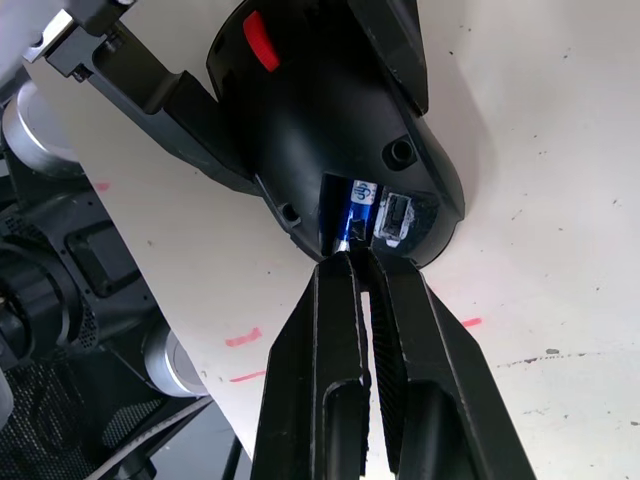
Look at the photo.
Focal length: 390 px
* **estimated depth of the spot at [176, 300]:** 19 cm
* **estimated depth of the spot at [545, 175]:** 12 cm
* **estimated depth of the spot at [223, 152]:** 13 cm
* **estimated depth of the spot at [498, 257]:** 13 cm
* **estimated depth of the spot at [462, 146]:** 13 cm
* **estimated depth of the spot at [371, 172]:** 11 cm
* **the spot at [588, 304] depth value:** 13 cm
